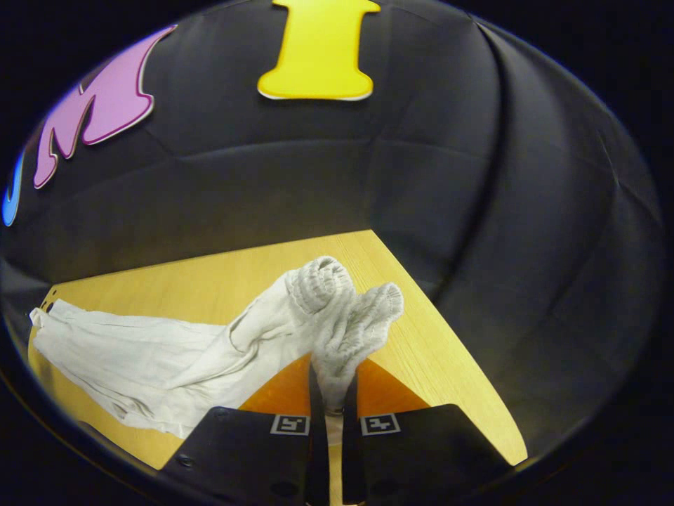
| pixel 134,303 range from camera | 277 mm |
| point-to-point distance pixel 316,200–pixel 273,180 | 86 mm |
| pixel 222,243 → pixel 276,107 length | 291 mm |
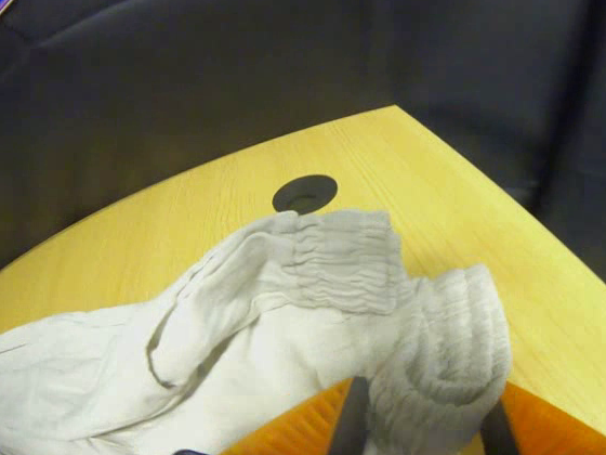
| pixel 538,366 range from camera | 114 mm |
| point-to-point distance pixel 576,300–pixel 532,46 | 312 mm |
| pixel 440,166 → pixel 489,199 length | 58 mm |
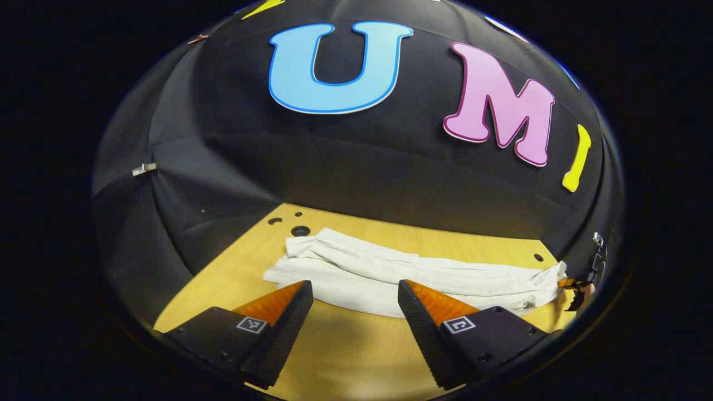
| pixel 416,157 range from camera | 369 mm |
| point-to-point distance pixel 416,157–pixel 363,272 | 298 mm |
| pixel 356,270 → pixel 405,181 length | 257 mm |
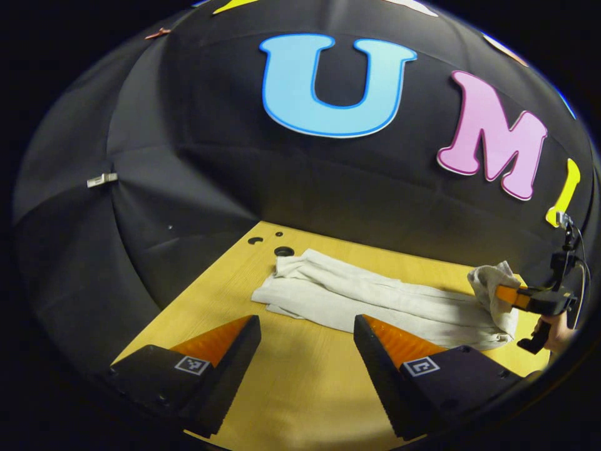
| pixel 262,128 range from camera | 403 mm |
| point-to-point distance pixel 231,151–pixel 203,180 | 144 mm |
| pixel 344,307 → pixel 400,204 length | 299 mm |
